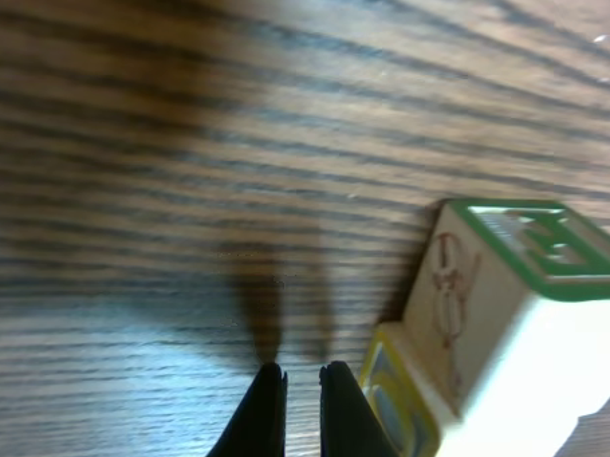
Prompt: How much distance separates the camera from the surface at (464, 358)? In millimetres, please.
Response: 75 millimetres

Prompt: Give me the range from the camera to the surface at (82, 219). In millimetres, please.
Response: 68 millimetres

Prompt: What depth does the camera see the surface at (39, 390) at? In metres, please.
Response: 0.085 metres

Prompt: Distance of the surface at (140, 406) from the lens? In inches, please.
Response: 3.7 inches

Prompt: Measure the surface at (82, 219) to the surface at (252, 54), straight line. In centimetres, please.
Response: 3.7 centimetres

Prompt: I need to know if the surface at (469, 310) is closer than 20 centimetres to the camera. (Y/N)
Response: Y

